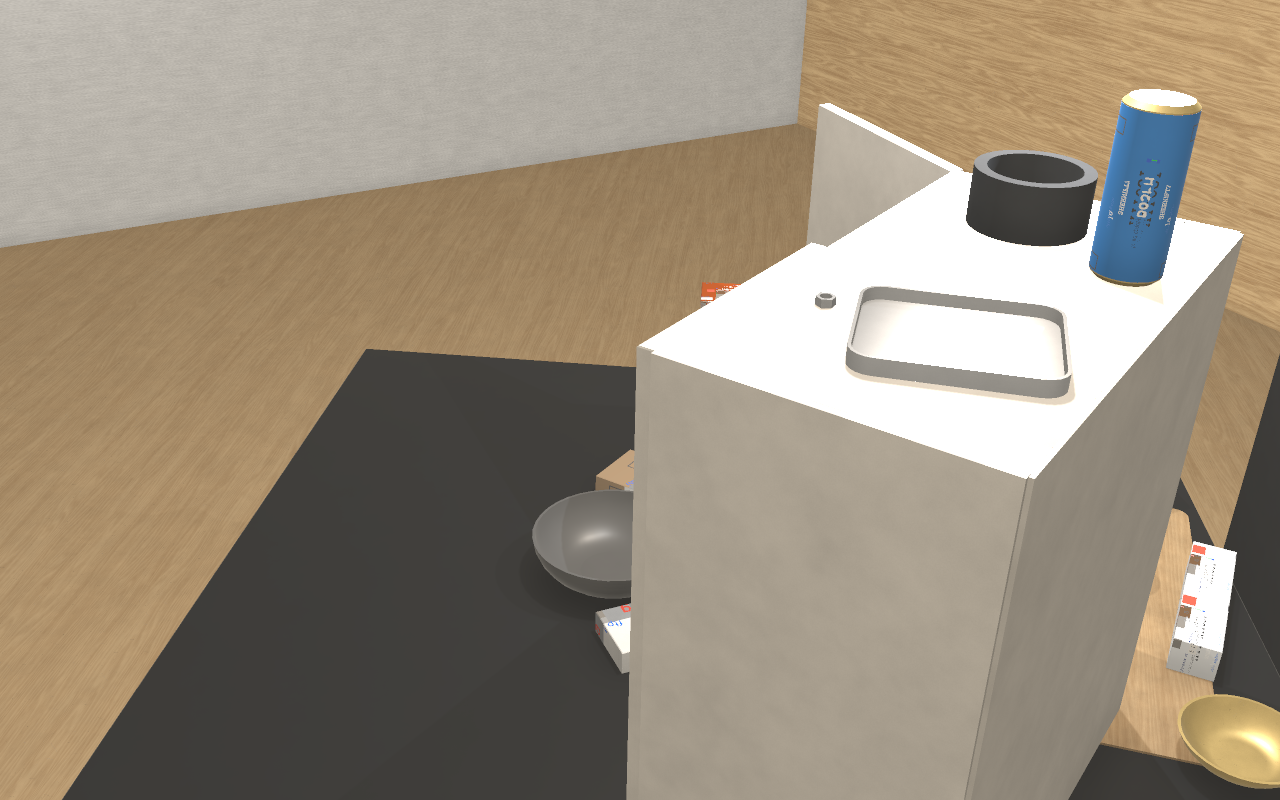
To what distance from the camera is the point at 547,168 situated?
4864mm

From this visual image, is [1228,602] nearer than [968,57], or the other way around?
[1228,602]

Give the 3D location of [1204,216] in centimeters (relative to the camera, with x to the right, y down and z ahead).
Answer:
(169.2, -55.0, 383.6)

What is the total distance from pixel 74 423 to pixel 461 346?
990mm

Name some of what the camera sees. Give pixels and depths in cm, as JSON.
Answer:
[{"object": "tray", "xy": [960, 341], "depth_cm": 84.4}, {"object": "can", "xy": [1144, 186], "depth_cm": 90.1}]

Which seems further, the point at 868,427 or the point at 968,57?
the point at 968,57

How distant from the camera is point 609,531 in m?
1.517

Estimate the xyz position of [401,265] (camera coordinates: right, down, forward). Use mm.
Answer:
(-745, -420, 3997)

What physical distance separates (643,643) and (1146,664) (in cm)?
67.3

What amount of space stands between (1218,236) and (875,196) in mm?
351

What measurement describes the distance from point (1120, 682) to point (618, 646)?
491 mm

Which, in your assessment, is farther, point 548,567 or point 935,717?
point 548,567

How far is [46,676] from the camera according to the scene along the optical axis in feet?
7.523

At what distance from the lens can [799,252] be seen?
3.232 ft

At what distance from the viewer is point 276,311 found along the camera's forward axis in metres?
3.677

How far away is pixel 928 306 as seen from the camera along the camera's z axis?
0.893 metres

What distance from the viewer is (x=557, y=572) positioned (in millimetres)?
1385

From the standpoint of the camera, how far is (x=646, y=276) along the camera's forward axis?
13.001 feet
